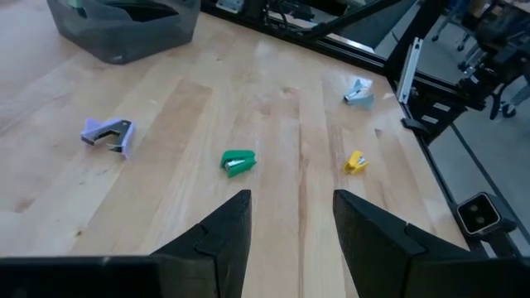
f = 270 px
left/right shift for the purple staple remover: Left: 168 mm
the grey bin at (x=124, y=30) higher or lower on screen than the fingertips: Higher
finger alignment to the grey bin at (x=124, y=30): Left: 201 mm, up: 87 mm
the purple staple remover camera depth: 283 mm
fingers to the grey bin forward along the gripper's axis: 290 mm
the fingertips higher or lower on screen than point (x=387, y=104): Lower
